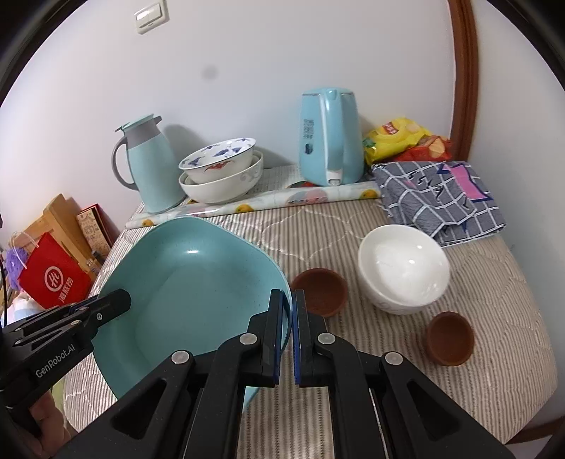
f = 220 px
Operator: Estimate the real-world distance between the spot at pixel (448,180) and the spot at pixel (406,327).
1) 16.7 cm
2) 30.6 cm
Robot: 2
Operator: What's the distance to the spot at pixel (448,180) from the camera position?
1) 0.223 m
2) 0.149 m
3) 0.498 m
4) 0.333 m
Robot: 4
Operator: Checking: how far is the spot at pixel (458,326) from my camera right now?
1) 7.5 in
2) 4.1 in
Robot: 1
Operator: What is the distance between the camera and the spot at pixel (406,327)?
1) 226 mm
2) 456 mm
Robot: 1
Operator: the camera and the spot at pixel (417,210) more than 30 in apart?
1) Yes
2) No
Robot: 2
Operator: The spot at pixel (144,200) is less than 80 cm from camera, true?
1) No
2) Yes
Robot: 2
